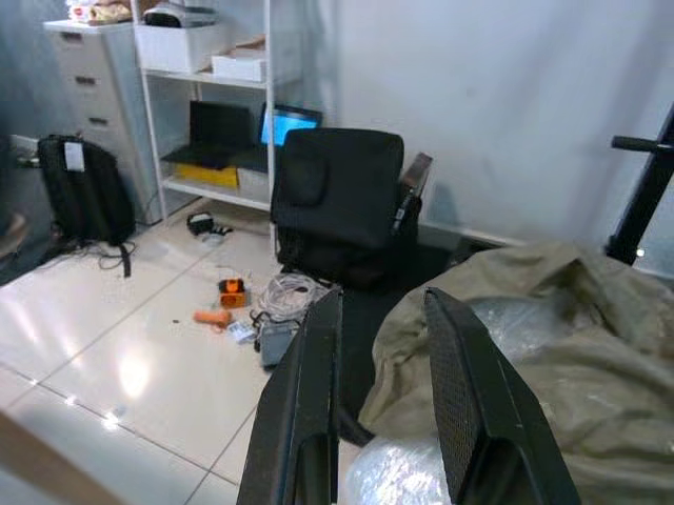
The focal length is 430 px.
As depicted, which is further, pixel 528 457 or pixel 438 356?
pixel 438 356

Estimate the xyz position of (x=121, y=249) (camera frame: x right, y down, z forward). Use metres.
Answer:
(-0.797, 0.015, 1.541)

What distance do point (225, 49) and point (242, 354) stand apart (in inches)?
40.86

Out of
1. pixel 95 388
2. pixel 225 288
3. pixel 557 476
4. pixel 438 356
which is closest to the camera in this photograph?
pixel 557 476

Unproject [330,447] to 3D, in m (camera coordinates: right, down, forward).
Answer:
(-0.002, 0.032, 0.067)

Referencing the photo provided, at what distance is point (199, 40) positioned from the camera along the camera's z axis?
1.378m

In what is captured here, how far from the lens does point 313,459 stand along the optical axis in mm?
65

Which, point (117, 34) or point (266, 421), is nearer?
point (266, 421)

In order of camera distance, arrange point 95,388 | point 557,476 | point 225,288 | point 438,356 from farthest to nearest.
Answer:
point 225,288, point 95,388, point 438,356, point 557,476

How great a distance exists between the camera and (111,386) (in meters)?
1.072

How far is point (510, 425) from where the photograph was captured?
0.069 m

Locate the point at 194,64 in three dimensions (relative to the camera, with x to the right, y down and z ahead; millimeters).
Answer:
(-482, -592, 1391)

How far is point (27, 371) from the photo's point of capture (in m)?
1.106

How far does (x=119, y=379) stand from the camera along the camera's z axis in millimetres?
1091

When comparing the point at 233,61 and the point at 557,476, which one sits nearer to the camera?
the point at 557,476

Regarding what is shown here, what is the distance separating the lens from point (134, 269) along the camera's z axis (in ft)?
4.757

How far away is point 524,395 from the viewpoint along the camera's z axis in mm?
76

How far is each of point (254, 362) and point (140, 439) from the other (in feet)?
1.028

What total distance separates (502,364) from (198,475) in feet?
3.244

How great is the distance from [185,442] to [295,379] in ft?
3.376

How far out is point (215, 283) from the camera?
140.2 cm

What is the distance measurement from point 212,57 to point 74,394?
1058mm

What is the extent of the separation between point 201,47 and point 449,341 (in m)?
1.544
